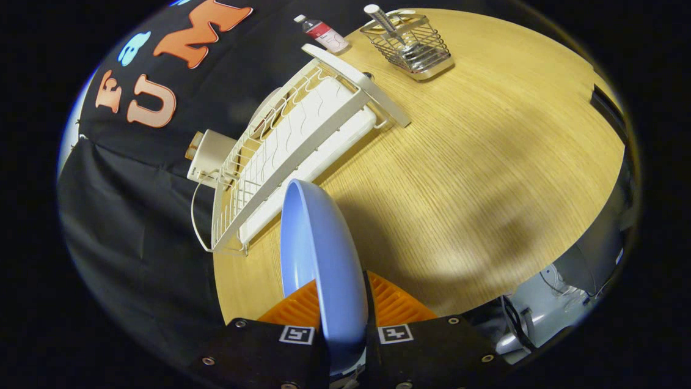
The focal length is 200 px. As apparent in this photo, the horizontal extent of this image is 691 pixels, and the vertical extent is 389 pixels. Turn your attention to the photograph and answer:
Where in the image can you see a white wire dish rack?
(291, 148)

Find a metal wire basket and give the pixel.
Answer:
[410,48]

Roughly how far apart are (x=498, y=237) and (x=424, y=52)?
237 mm

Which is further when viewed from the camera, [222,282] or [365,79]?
[222,282]

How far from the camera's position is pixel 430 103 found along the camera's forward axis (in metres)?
0.211

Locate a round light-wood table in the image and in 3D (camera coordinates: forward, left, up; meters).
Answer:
(468, 167), at (0.162, -0.116, 0.029)

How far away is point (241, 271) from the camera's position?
38.9cm

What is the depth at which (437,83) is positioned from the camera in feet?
0.690

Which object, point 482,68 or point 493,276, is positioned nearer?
point 493,276

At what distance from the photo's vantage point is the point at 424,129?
0.682 ft

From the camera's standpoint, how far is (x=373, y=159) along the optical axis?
242mm

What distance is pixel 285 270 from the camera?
0.231 metres

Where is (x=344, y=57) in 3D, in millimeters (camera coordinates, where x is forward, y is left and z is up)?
(421, 1, 427)

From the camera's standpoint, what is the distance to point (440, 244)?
15.8cm

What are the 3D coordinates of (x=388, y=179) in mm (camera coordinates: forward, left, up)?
(218, -48, 19)

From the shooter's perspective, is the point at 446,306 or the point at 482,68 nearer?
the point at 446,306

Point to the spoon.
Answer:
(383, 21)

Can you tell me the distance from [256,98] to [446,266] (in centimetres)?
84.9

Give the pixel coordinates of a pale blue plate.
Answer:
(319, 252)

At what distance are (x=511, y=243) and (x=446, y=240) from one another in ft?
0.200

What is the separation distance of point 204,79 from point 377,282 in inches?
34.85

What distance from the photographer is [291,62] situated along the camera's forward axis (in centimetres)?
56.3

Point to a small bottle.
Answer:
(324, 32)
